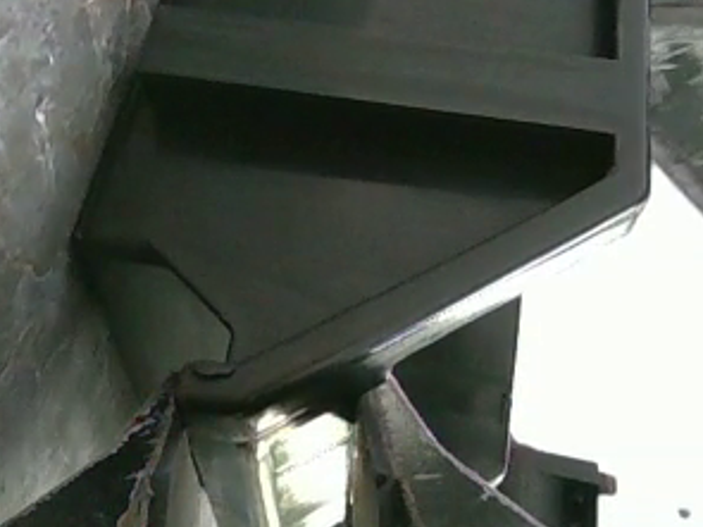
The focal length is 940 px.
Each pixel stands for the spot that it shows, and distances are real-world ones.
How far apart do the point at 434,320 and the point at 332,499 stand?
5.9cm

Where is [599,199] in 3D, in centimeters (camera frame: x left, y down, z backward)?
(-3.4, -0.9, -13.0)

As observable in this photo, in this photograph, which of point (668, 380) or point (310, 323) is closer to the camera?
point (310, 323)

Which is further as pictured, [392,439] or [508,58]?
[508,58]

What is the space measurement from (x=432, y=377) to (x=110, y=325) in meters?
0.10

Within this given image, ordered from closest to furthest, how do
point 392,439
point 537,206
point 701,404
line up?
point 392,439
point 537,206
point 701,404

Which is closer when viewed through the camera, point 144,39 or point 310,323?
point 310,323

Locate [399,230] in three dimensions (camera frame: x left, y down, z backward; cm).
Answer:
(-0.7, -0.5, -13.6)

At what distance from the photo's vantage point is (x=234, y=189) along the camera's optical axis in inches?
5.61

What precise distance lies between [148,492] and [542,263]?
0.06m

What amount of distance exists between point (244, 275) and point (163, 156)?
0.03m

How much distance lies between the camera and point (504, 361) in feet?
0.77

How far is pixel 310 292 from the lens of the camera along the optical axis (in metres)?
0.13

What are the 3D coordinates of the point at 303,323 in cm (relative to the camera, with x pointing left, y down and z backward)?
(0.7, 0.8, -12.9)

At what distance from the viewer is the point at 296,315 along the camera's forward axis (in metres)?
0.13

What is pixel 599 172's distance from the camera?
137mm

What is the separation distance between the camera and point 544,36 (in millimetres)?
150

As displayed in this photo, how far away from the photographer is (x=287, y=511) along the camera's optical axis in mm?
157

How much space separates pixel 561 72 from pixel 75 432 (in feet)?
0.31

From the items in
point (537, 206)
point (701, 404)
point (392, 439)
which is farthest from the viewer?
point (701, 404)

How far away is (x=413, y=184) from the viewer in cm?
14.0

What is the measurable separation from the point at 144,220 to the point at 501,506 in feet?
0.23

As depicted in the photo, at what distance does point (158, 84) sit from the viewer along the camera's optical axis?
0.15 metres
